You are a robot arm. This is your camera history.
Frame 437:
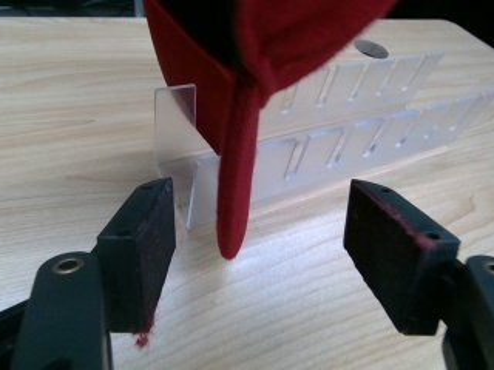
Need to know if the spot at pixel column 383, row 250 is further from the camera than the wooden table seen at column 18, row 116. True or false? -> False
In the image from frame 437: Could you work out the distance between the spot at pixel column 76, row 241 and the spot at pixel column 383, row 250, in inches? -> 7.2
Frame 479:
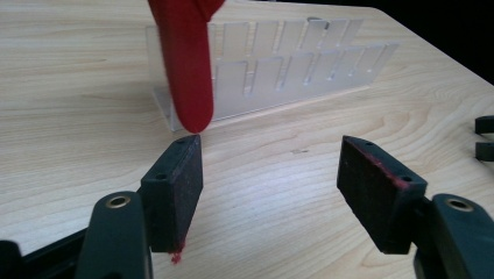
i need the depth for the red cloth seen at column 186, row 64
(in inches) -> 4.8
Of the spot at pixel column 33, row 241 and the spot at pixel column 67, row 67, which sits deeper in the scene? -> spot at pixel column 67, row 67
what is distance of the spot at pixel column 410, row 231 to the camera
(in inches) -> 2.8
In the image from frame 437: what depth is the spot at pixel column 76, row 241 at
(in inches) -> 7.9
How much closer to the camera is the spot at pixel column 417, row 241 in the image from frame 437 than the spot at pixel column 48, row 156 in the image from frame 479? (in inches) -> 4.7
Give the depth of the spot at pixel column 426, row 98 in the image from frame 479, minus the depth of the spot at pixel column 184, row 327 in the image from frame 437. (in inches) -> 7.7
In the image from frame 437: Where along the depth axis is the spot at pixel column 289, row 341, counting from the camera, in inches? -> 7.5
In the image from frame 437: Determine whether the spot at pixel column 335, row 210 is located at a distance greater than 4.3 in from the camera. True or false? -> True
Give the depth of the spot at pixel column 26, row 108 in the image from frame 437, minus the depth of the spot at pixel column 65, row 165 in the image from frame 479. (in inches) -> 2.8
